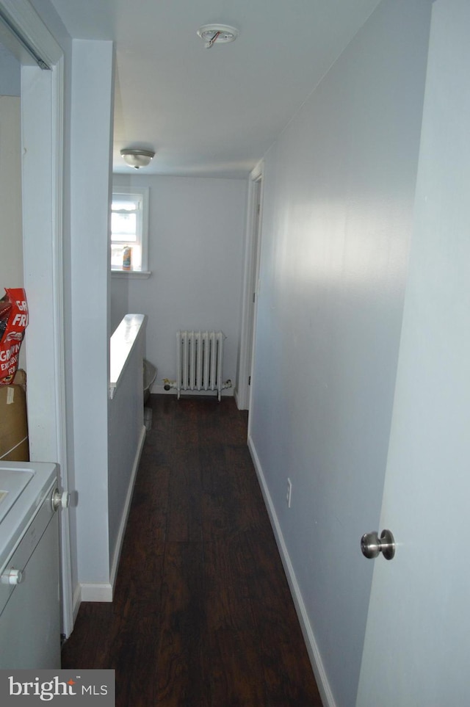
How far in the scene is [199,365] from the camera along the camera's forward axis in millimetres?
5184

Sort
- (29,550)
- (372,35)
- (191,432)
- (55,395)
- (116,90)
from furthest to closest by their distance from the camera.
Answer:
(191,432), (116,90), (55,395), (372,35), (29,550)

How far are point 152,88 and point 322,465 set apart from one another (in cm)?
177

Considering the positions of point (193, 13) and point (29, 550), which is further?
point (193, 13)

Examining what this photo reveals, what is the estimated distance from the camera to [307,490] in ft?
7.05

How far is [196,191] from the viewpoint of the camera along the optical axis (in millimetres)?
5047

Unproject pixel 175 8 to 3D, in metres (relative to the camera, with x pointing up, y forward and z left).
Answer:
(1.00, 1.52, 0.17)

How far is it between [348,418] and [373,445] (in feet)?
0.70

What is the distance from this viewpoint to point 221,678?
74.6 inches

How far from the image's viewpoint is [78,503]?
7.09ft

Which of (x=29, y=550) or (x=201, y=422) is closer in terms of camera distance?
(x=29, y=550)

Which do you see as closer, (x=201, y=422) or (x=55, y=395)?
(x=55, y=395)

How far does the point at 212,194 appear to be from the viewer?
5055 millimetres

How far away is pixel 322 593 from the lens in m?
1.87

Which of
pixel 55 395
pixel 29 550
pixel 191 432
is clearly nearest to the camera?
pixel 29 550

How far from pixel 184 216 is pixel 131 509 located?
303 cm

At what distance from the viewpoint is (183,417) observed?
4.70m

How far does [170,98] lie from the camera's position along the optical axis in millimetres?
2441

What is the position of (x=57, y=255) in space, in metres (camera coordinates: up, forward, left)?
(0.32, 1.69, 0.57)

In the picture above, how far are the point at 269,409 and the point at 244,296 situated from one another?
196 cm

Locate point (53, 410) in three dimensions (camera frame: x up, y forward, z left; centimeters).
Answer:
(-20, 179, 62)

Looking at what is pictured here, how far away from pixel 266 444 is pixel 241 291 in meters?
2.28

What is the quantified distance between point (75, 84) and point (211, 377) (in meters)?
3.63
